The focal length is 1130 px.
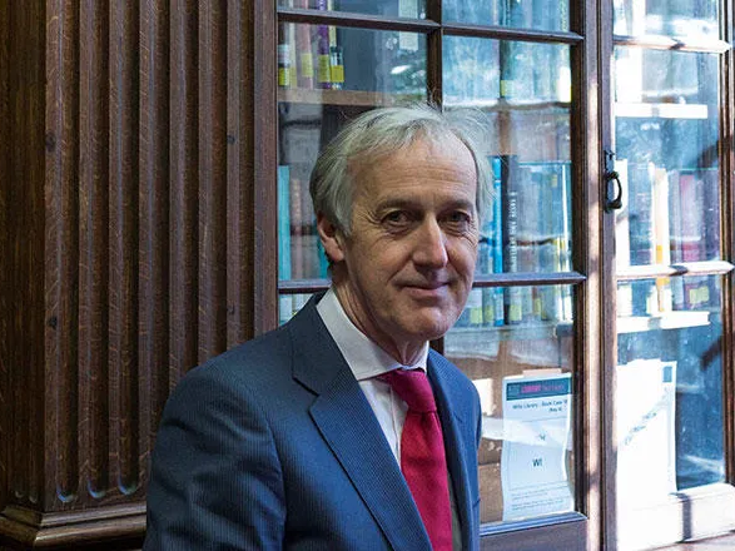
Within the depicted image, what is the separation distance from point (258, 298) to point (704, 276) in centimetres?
135

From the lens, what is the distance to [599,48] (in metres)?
2.63

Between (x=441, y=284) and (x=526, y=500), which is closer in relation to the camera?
(x=441, y=284)

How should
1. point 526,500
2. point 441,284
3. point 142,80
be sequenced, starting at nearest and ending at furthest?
point 441,284 < point 142,80 < point 526,500

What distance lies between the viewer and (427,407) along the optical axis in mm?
1641

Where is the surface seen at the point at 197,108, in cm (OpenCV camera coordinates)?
(-29, -29, 195)

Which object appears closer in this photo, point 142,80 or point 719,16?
point 142,80

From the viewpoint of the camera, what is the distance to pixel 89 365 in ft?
6.04

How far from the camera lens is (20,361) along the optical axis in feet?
6.09

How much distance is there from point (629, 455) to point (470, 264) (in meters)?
1.27

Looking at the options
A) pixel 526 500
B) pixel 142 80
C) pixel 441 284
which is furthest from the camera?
pixel 526 500

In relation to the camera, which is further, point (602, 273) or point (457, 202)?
point (602, 273)

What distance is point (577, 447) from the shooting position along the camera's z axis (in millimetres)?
2601

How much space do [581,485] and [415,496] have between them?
3.67 feet

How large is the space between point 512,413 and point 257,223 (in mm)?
874

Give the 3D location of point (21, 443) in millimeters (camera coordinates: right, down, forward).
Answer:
(-566, 276, 1849)

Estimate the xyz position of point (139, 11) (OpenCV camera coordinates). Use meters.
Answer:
(-0.38, -0.44, 1.89)

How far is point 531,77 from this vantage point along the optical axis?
102 inches

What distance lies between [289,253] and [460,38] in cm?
64

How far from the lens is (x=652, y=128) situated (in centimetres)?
281

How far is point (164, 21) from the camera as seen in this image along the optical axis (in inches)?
75.8

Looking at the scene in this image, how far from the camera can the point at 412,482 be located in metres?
1.59

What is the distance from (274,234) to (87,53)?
468 mm
